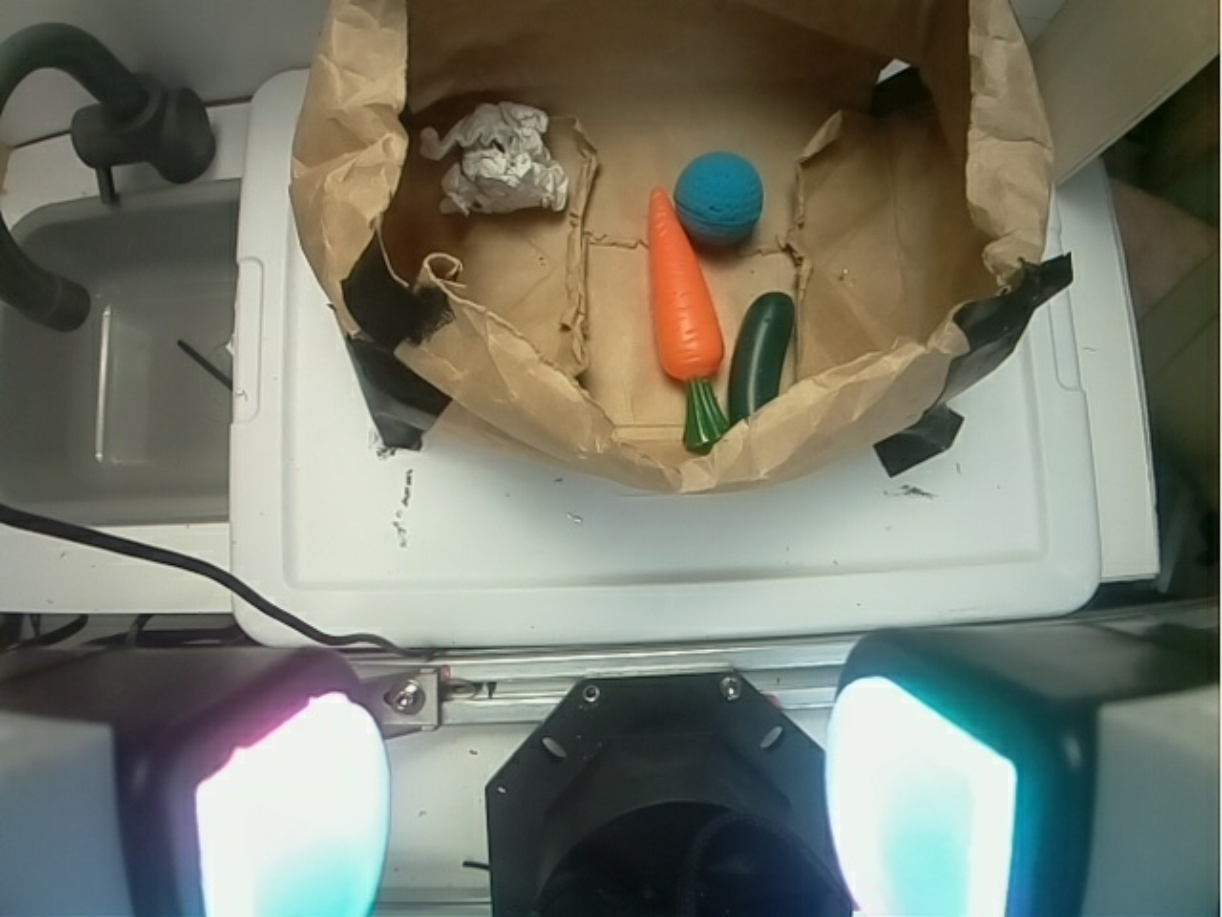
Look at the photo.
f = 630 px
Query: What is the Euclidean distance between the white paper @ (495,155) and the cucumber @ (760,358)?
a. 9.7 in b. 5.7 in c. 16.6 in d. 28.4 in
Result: b. 5.7 in
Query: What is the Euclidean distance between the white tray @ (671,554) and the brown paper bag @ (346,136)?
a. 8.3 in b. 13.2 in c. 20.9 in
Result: a. 8.3 in
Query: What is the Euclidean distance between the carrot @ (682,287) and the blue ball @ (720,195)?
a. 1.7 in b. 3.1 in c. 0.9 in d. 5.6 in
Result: a. 1.7 in
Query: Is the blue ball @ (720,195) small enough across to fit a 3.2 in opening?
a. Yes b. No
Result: a. Yes
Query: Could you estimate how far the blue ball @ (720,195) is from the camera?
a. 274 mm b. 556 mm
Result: a. 274 mm
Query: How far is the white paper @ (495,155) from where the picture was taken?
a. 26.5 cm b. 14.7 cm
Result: a. 26.5 cm
